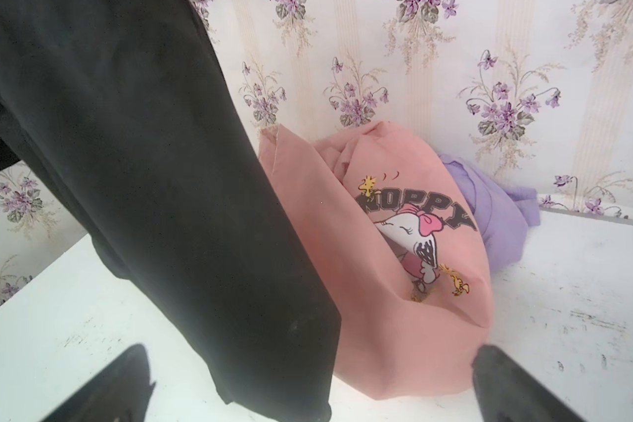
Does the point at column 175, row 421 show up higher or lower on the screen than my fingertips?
The point at column 175, row 421 is lower in the picture.
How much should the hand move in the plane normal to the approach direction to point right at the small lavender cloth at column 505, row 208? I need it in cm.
You'd move 25.2 centimetres to the right and 14.0 centimetres down.
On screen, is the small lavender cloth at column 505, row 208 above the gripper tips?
Yes.
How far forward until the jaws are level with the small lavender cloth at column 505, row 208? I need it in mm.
292 millimetres more.
